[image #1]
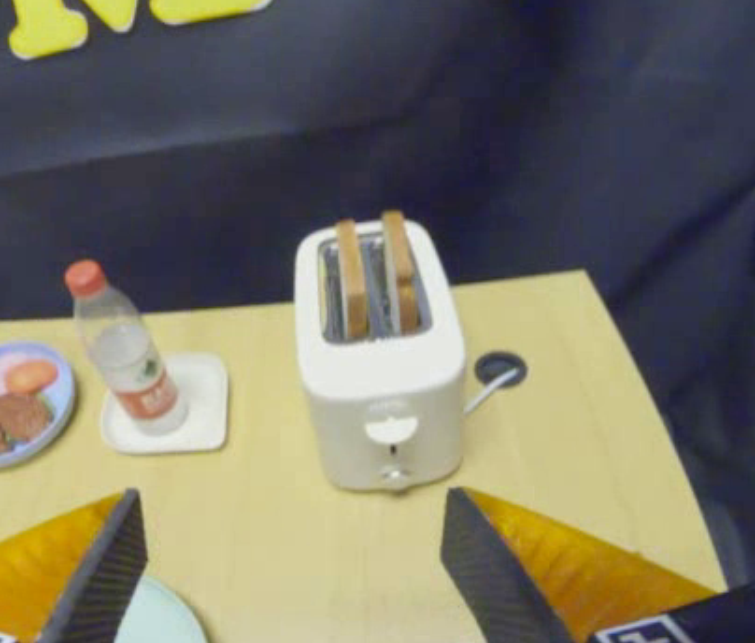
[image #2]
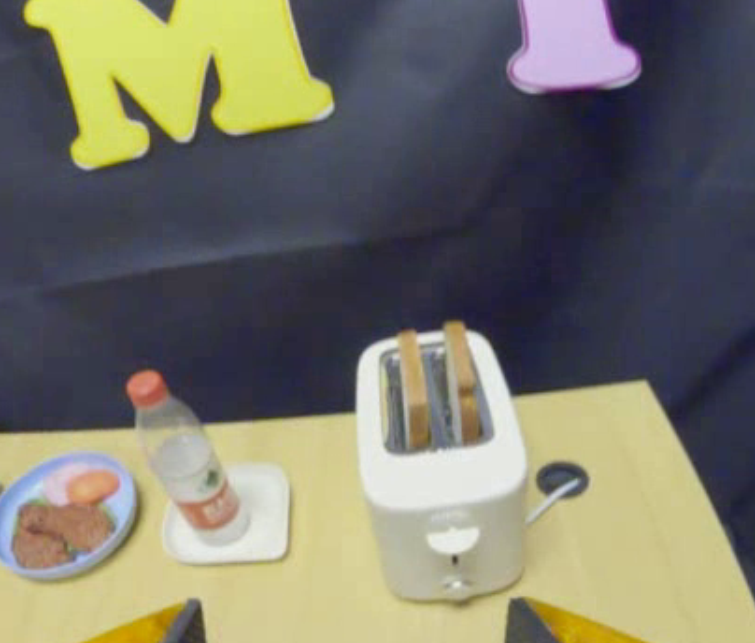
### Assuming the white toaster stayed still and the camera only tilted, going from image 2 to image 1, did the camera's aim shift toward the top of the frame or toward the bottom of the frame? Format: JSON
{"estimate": "toward the bottom of the frame"}

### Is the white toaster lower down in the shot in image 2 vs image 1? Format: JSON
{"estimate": "yes"}

